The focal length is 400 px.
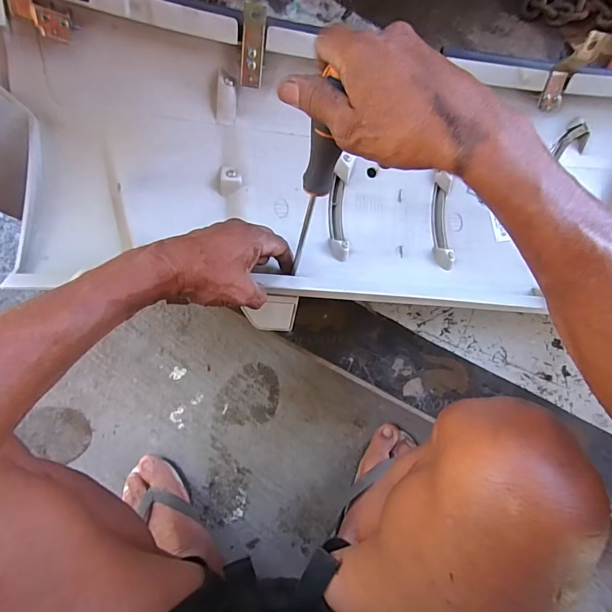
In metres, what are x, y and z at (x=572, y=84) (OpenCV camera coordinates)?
(0.322, -0.268, 0.458)

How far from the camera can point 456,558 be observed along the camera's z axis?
0.255m

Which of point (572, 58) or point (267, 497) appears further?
point (267, 497)

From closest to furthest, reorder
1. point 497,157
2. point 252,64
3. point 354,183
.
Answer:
point 497,157, point 252,64, point 354,183

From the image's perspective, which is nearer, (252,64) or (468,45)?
(252,64)

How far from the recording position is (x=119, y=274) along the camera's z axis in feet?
1.002

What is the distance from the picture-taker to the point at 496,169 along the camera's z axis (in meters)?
0.209

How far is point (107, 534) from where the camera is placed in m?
0.350

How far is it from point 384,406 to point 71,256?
1.493 feet

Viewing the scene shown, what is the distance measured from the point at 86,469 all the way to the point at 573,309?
63.5 centimetres

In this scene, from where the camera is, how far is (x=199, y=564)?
0.439 meters

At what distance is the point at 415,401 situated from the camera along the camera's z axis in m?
0.563

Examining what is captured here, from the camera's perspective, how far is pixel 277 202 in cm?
46.0

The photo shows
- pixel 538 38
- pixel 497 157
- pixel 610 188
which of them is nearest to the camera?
pixel 497 157

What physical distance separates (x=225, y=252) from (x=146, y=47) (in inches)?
9.84

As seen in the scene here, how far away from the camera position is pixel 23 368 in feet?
0.832

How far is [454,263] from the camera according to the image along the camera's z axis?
1.554 ft

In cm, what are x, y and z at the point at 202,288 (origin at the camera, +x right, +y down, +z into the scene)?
(-8.6, -1.6, 33.9)

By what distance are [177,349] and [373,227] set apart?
0.345 metres

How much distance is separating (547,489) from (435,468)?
0.215 feet

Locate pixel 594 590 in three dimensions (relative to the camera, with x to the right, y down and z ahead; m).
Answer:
(0.430, 0.420, 0.623)

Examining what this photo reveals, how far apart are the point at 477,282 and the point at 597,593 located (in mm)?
533

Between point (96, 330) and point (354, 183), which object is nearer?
point (96, 330)
